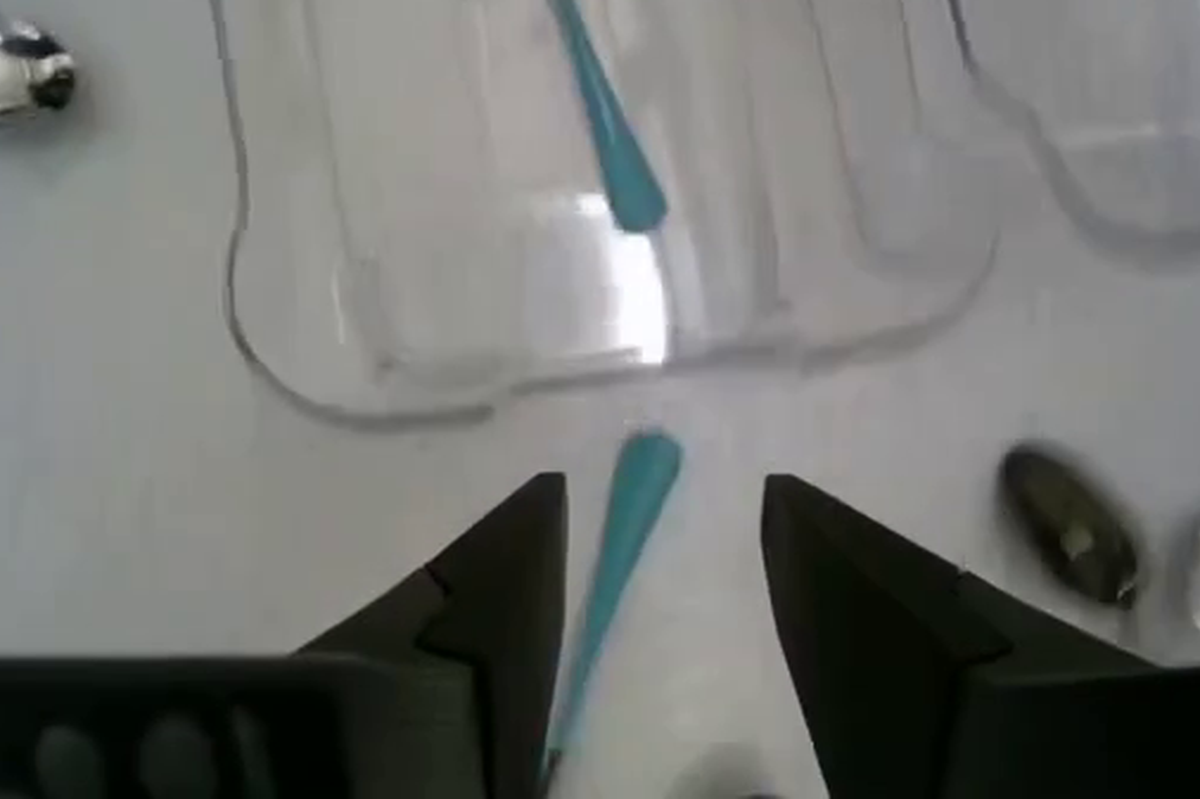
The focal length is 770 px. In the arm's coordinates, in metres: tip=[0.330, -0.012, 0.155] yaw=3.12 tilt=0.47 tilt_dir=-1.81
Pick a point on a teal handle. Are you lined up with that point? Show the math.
Teal handle: pixel (622, 515)
Spot straight below the gripper: (572, 475)
Offset right in the image ≈ 0.018 m
Offset up in the image ≈ -0.014 m
Image right, in the arm's axes = (cos(yaw), sin(yaw)) = (cos(3.12), sin(3.12)) = (-1.000, 0.022)
Image up, in the arm's axes = (-sin(yaw), cos(yaw)) = (-0.022, -1.000)
Move = offset right × image right + offset up × image up = 0.018 × (-1.000, 0.022) + (-0.014) × (-0.022, -1.000) = (-0.018, 0.014) m
New position = tip + move = (0.330, -0.012) + (-0.018, 0.014) = (0.312, 0.002) m
Length of the move = √((-0.018)² + 0.014²) = 0.023 m
Lined up (within 0.02 m)? 0.023 ≥ 0.02, so no
